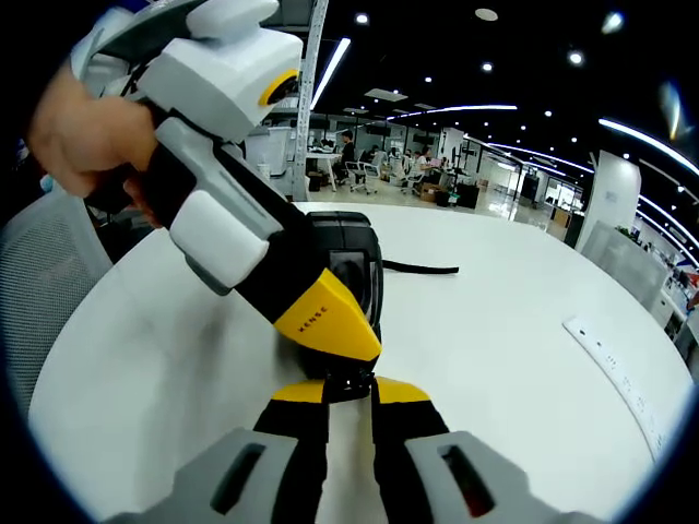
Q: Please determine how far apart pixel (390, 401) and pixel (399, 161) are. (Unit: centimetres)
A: 571.5 centimeters
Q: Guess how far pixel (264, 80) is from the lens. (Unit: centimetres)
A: 6.9 centimeters
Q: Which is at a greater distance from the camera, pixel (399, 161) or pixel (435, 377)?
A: pixel (399, 161)
